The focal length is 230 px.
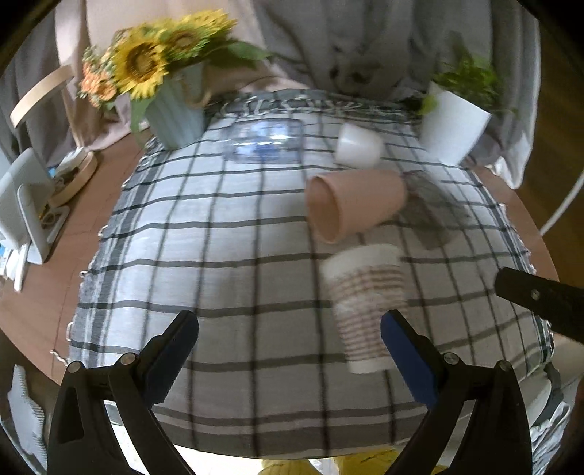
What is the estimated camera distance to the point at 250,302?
0.21 metres

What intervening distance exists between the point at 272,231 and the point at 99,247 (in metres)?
0.26

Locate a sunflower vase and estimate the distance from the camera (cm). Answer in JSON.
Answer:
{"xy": [175, 109], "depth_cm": 28.9}

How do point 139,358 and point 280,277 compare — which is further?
point 280,277

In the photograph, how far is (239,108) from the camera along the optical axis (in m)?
0.42

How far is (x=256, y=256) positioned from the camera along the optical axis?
0.772 ft

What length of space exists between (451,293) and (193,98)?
0.48 metres

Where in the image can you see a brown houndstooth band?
[365,302]

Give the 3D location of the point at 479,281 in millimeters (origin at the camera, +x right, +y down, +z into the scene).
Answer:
(249, 44, 213)

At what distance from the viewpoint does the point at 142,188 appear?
30.1 cm

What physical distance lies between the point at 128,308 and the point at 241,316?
0.13 metres

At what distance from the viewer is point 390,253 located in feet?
0.53

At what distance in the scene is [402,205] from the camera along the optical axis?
9.33 inches

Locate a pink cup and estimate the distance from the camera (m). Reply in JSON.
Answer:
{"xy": [353, 205], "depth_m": 0.196}

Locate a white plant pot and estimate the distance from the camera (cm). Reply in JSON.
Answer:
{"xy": [453, 124], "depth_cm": 28.4}

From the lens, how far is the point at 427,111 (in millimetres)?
282

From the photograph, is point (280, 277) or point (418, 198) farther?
point (418, 198)

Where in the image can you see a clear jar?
(262, 141)

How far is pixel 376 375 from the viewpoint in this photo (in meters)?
0.17

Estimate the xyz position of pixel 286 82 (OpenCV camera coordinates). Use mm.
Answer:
(-7, -401, 436)

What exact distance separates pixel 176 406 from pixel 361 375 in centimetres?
17.0

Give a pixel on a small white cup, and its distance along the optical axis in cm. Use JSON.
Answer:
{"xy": [357, 147], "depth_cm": 28.0}

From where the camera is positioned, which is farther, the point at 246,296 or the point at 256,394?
the point at 246,296
